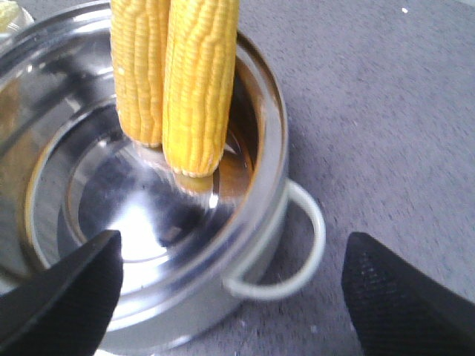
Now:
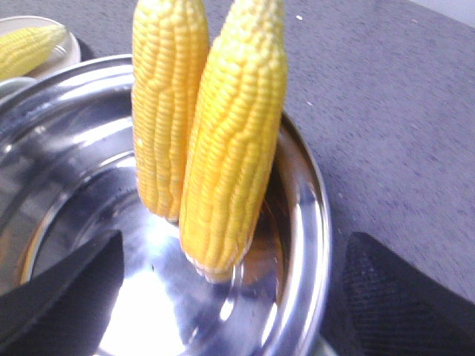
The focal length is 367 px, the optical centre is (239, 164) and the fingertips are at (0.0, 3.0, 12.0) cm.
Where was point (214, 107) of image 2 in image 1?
[185, 17]
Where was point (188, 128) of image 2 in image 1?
[162, 50]
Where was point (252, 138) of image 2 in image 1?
[218, 40]
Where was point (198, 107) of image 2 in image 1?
[171, 24]
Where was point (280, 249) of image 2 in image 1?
[247, 154]
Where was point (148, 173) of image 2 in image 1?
[131, 99]
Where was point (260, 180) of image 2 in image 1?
[227, 81]
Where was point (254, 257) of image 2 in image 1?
[227, 171]
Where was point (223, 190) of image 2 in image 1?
[199, 91]
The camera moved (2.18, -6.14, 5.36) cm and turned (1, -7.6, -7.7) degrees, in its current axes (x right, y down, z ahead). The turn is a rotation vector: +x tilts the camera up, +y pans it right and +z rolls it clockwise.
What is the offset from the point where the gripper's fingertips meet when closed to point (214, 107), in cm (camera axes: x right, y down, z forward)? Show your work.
Match in image 1: (185, 17)
Lens distortion: small
Corrected for the turn = (185, 17) rotated by (-1, 7.6, 7.7) degrees = (254, 23)
Shift in y = 23 − 107 = -84 px
Pixels from centre = 23 − 164 = -141 px
Depth = (focal length × move down − pixels from centre × move ahead) / shift = (367 × (-6.14) − (-141) × 5.36) / (-84) = (-2253.38 − (-755.76)) / (-84) = -1497.62 / (-84) = 17.8 cm
Right of the camera = (x − centre x) × depth / focal length = (214 − 239) × 17.8 / 367 = -1.2 cm
Down from the camera = (y − centre y) × depth / focal length = (107 − 164) × 17.8 / 367 = -2.8 cm
Offset = (right, down, depth) − fingertips = (-1.2, -2.8, 17.8) − (0.0, 3.0, 12.0) = (-1.2, -5.8, 5.8) cm
If I closed now, would that point be between the fingertips? no
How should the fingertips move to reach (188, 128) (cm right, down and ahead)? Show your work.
Match in image 1: (162, 50)
Lens distortion: small
Corrected for the turn = (162, 50) rotated by (-1, 7.6, 7.7) degrees = (227, 53)
Shift in y = 53 − 128 = -75 px
Pixels from centre = 53 − 164 = -111 px
Depth = (focal length × move down − pixels from centre × move ahead) / shift = (367 × (-6.14) − (-111) × 5.36) / (-75) = (-2253.38 − (-594.96)) / (-75) = -1658.42 / (-75) = 22.1 cm
Right of the camera = (x − centre x) × depth / focal length = (188 − 239) × 22.1 / 367 = -3.1 cm
Down from the camera = (y − centre y) × depth / focal length = (128 − 164) × 22.1 / 367 = -2.2 cm
Offset = (right, down, depth) − fingertips = (-3.1, -2.2, 22.1) − (0.0, 3.0, 12.0) = (-3.1, -5.2, 10.1) cm
If I closed now, would that point be between the fingertips? no
